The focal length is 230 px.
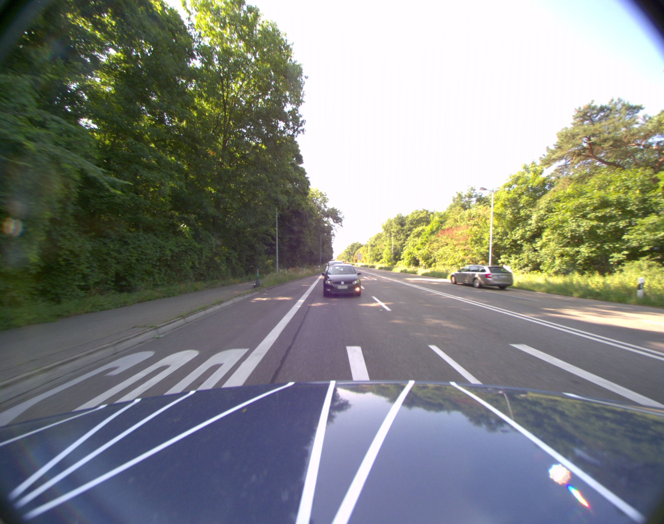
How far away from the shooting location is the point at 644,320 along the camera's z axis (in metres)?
6.86

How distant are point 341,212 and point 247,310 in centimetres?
4686

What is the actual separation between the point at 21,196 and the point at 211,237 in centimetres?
923

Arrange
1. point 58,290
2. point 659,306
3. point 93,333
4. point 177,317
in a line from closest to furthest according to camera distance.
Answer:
point 93,333, point 177,317, point 58,290, point 659,306

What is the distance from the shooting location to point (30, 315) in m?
6.11

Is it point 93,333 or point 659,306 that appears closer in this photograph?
point 93,333

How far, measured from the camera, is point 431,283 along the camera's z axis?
18254 mm

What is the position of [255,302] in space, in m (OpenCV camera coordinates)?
(-3.33, 1.63, 10.03)

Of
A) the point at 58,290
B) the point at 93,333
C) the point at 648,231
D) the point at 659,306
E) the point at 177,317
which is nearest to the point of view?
the point at 93,333

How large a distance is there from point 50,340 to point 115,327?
1069 mm

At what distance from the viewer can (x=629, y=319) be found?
696 cm

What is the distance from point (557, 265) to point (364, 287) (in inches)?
653

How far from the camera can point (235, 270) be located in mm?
18688

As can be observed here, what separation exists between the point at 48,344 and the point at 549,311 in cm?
1351

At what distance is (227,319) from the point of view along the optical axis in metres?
7.17

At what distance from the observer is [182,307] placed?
8.32 meters

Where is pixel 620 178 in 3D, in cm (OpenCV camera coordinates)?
(1934, -580, 1570)

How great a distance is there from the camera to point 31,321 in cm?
572

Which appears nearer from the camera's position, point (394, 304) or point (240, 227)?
point (394, 304)

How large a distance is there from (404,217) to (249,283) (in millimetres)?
53336

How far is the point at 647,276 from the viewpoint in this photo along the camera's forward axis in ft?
42.9

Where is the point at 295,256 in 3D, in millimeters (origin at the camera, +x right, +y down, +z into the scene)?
(-5570, -1214, 34135)

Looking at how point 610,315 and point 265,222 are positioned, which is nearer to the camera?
point 610,315
